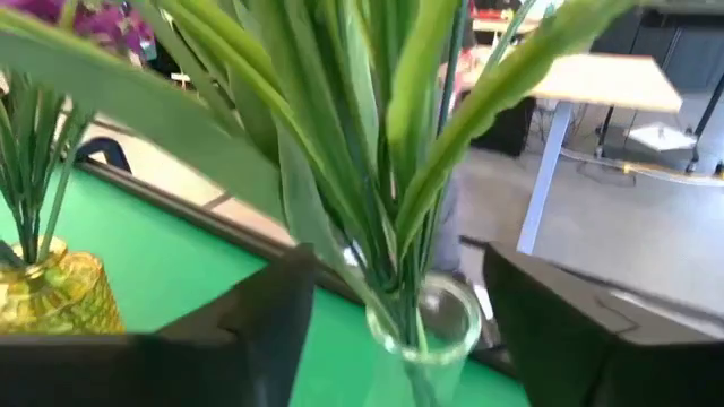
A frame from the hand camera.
<question>Which side of the leaf @ (129, 94) do I put my fingers on to slide it farther from the gripper, left or right, in the camera view?</question>
<answer>right</answer>
<question>Stretching a string straight from the camera to each, which of the leaf @ (129, 94) or the yellow vase @ (57, 294) needs more string?</question>
<answer>the yellow vase</answer>
<question>Which way should the camera turn, left or right, for the leaf @ (129, 94) to still be visible after whatever is at the centre of the current view has left the frame?</question>
<answer>left</answer>
